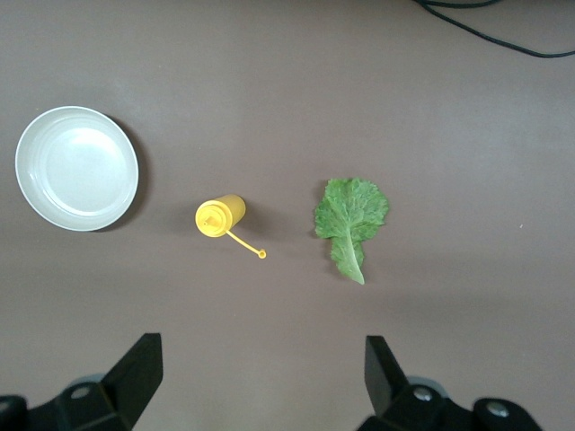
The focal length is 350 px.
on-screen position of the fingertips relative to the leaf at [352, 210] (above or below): below
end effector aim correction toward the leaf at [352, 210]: 11.6cm to the right, then 2.4cm up
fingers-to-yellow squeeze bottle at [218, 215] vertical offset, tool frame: 3.1cm up
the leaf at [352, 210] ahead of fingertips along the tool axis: 40.3cm
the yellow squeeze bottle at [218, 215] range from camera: 43.3cm
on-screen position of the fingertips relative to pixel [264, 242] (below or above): below
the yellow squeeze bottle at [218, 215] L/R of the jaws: left
